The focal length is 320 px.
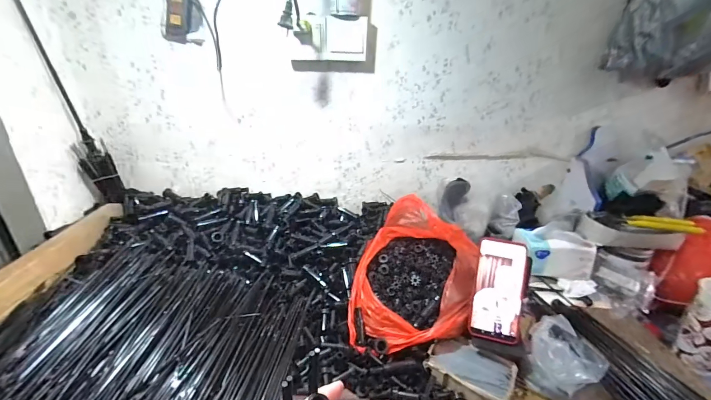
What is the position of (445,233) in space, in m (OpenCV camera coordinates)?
(0.170, 0.064, 0.608)

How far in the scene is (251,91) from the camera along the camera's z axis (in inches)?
30.43

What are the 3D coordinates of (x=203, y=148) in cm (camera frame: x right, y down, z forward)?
(-39.6, -13.3, 83.5)

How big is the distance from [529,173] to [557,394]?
0.56 m

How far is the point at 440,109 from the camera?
0.80 m

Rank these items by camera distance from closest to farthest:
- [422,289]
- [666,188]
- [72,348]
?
[72,348]
[422,289]
[666,188]

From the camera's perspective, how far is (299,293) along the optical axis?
645mm

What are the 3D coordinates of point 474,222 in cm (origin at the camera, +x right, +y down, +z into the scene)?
(30.4, 5.7, 82.4)

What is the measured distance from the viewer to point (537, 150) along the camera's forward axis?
0.85m

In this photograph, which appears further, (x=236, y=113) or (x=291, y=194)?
(x=291, y=194)

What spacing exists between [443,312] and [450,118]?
491 millimetres

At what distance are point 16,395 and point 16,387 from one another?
0.033 ft

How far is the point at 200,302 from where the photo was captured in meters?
0.54

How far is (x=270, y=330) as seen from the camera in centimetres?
55.1

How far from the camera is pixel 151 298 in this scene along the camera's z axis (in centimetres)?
53.9

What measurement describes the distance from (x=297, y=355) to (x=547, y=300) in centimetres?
52.5

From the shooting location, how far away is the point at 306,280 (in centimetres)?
67.8

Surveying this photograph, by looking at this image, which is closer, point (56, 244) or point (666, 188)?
point (56, 244)

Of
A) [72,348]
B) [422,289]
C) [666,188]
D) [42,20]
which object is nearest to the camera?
[72,348]

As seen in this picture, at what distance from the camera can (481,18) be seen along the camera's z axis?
2.353ft

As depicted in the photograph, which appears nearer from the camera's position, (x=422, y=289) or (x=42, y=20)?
(x=422, y=289)

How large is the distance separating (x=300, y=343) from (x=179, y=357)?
183 millimetres

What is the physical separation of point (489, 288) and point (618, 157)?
0.62 metres
